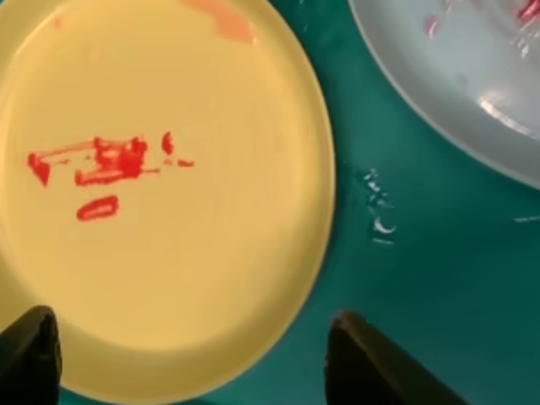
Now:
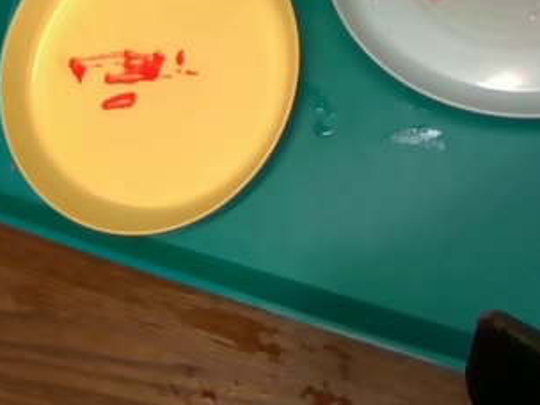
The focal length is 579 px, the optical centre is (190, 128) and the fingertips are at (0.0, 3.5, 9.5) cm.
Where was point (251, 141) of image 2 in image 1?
[282, 255]
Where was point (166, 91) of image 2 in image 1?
[155, 191]
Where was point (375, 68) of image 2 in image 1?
[445, 143]
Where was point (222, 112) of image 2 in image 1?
[236, 216]
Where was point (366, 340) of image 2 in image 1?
out of view
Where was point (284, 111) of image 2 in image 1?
[325, 210]
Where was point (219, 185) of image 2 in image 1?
[248, 319]
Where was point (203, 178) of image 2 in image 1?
[222, 308]
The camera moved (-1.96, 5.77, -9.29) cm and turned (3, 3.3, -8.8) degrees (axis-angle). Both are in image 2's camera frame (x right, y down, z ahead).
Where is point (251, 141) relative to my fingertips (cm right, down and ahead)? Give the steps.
Match in image 1: (282, 255)
Lens distortion: small
Without the rotation = (282, 255) rotated by (-3, -3.3, 8.8) degrees = (226, 296)
Parallax in y = 296 - 141 = 155 px
Pixels from centre = 296 - 128 = 168 px
Depth = (focal length × move down - pixels from centre × move ahead) / parallax = (579 × 5.77 - 168 × (-9.29)) / 155 = (3340.83 - (-1560.72)) / 155 = 4901.55 / 155 = 31.6 cm
Right of the camera = (x - centre x) × depth / focal length = (251 - 190) × 31.6 / 579 = 3.3 cm
Down from the camera = (y - centre y) × depth / focal length = (141 - 128) × 31.6 / 579 = 0.7 cm
Offset = (right, down, depth) - fingertips = (3.3, 0.7, 31.6) - (0.0, 3.5, 9.5) = (3.3, -2.8, 22.1) cm
Between the fingers? no
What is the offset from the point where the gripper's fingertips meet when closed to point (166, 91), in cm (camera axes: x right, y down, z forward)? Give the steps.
Match in image 1: (155, 191)
Lens distortion: small
Without the rotation = (155, 191) rotated by (-3, -3.3, 8.8) degrees = (109, 213)
Parallax in y = 213 - 91 = 122 px
Pixels from centre = 213 - 128 = 85 px
Depth = (focal length × move down - pixels from centre × move ahead) / parallax = (579 × 5.77 - 85 × (-9.29)) / 122 = (3340.83 - (-789.65)) / 122 = 4130.48 / 122 = 33.9 cm
Right of the camera = (x - centre x) × depth / focal length = (166 - 190) × 33.9 / 579 = -1.4 cm
Down from the camera = (y - centre y) × depth / focal length = (91 - 128) × 33.9 / 579 = -2.2 cm
Offset = (right, down, depth) - fingertips = (-1.4, -2.2, 33.9) - (0.0, 3.5, 9.5) = (-1.4, -5.7, 24.4) cm
Between the fingers? no
